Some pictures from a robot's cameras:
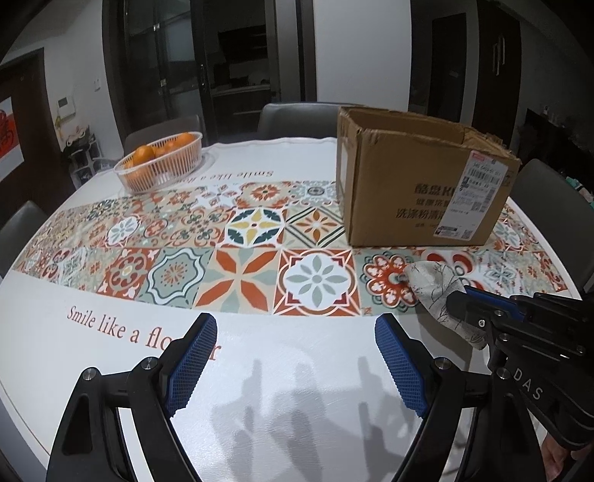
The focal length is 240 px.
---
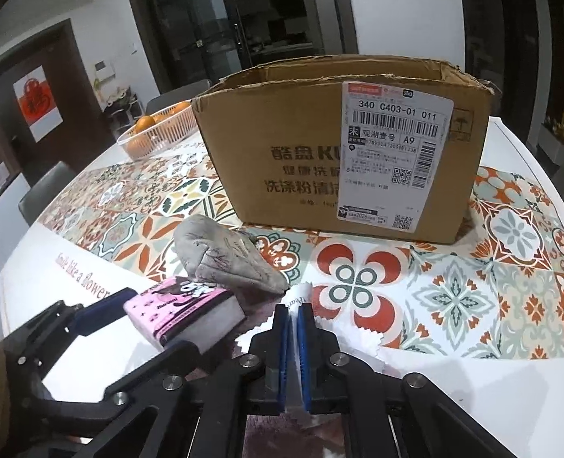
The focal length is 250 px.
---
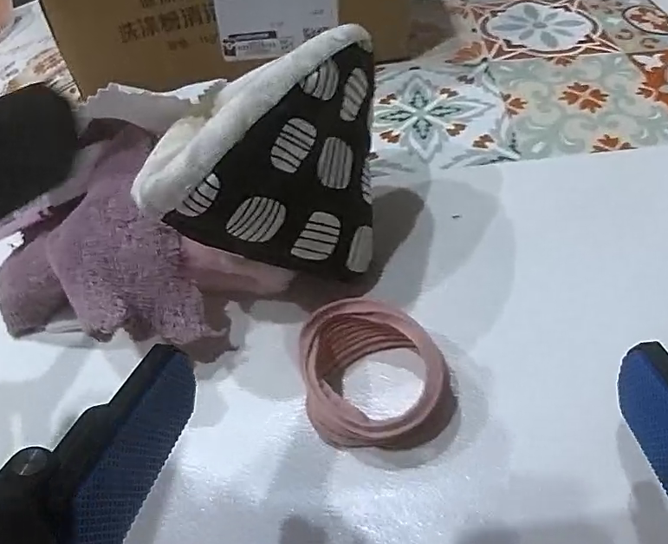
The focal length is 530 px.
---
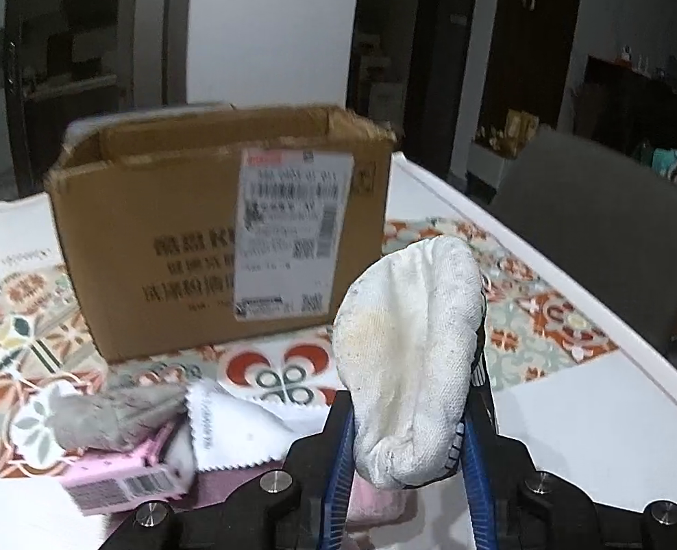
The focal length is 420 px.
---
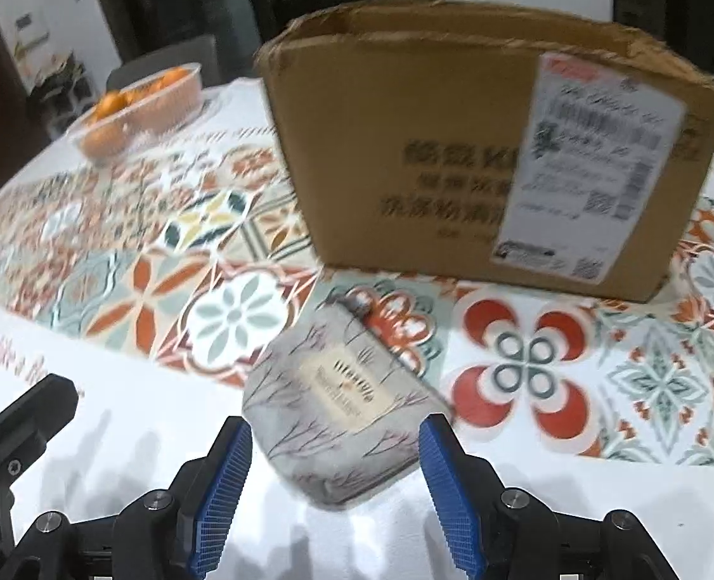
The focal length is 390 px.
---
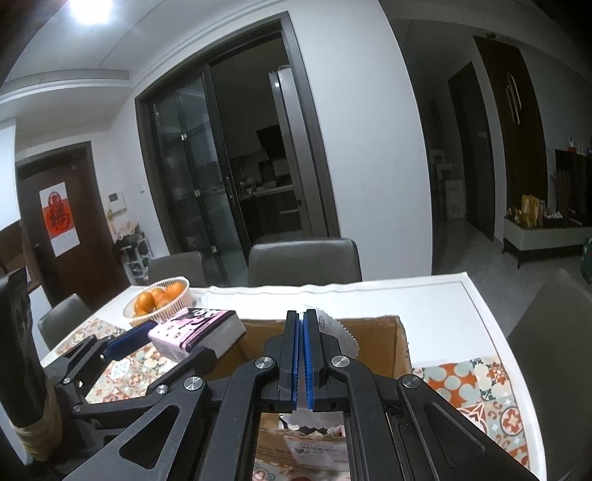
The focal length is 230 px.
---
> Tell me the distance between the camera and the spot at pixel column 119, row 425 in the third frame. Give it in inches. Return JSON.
{"value_in": 3.5}
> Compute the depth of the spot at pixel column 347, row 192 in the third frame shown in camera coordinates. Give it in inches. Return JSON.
{"value_in": 7.0}
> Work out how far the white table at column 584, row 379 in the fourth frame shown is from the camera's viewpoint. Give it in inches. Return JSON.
{"value_in": 11.3}
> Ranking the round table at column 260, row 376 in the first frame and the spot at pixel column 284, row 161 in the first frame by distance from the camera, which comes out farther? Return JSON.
{"value": "spot at pixel column 284, row 161 in the first frame"}
